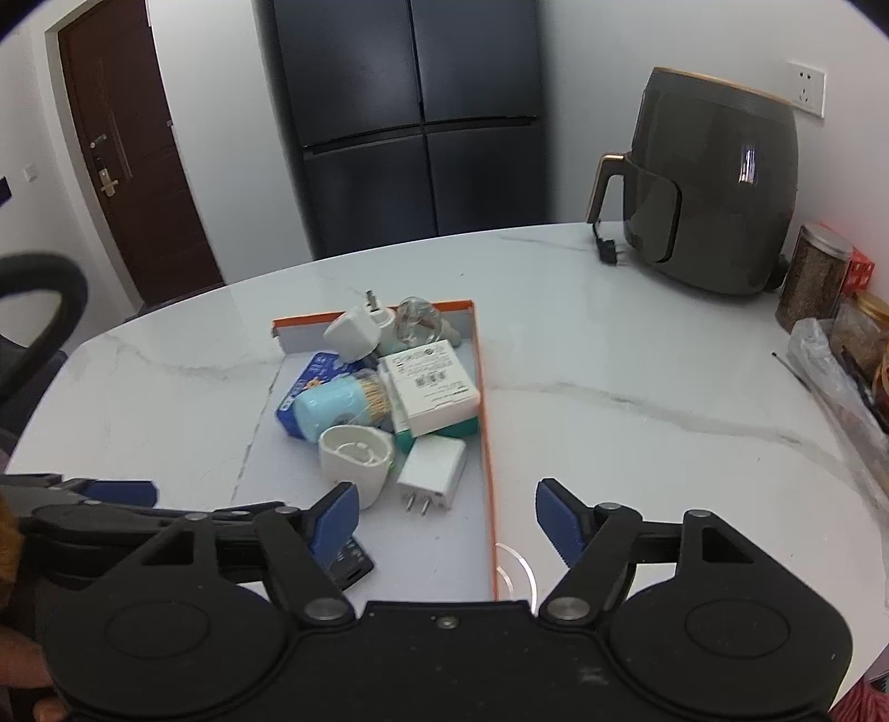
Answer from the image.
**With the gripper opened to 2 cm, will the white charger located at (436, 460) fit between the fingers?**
no

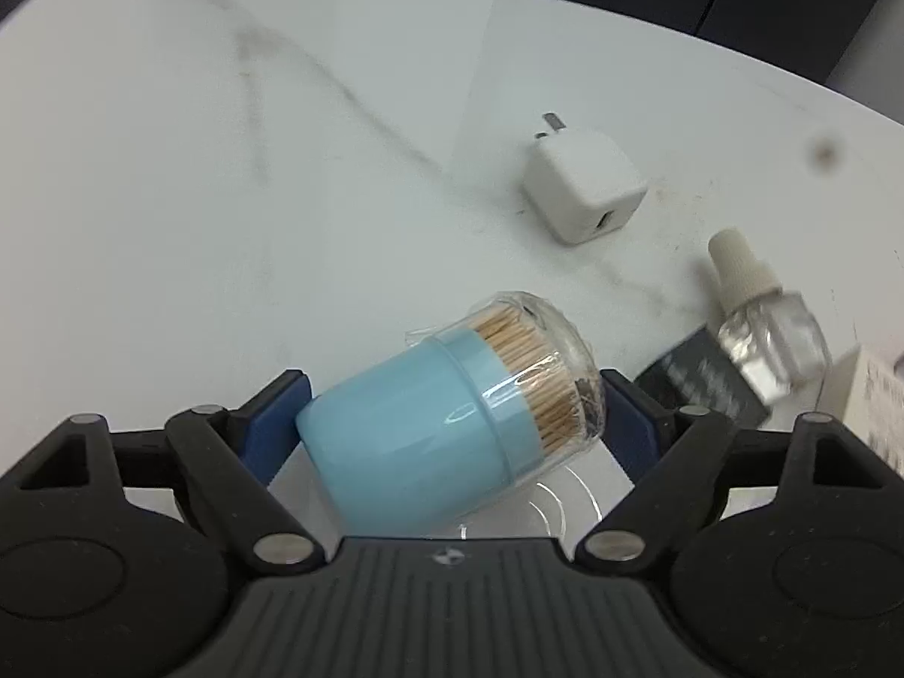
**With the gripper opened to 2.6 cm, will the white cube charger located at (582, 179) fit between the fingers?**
no

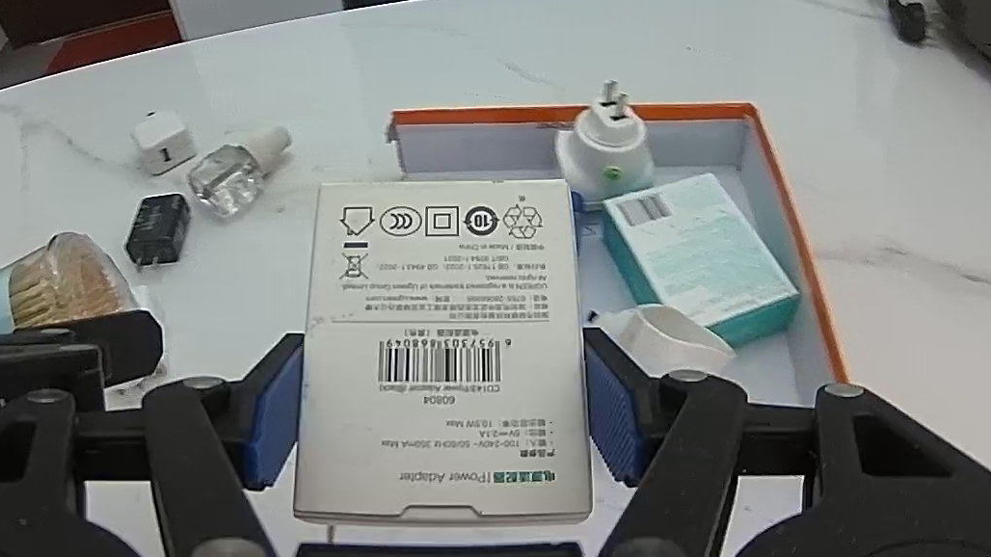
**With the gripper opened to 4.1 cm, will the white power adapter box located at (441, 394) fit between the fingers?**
no

